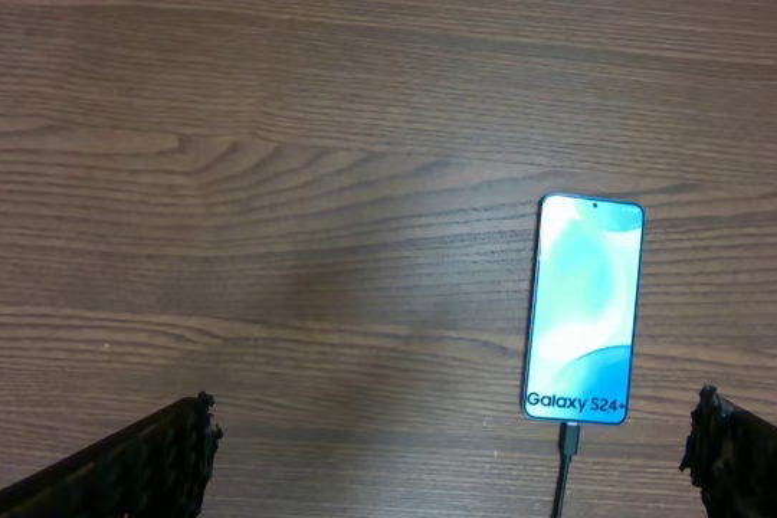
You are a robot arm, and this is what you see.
TCP correction for the charger at (564, 449) = 8.9 cm right; 19.0 cm down
